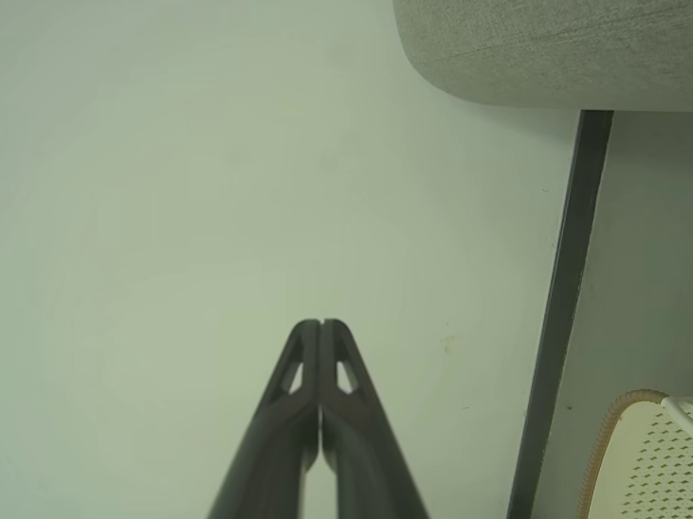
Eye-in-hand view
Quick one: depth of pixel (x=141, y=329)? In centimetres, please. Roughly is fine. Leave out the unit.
63

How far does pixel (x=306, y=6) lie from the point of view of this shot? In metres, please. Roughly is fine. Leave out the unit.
0.55

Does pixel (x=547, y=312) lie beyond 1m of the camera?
No

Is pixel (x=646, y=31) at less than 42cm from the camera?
Yes

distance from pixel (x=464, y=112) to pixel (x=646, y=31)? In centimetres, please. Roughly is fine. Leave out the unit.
43

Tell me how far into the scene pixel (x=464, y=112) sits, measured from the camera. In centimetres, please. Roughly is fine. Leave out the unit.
62

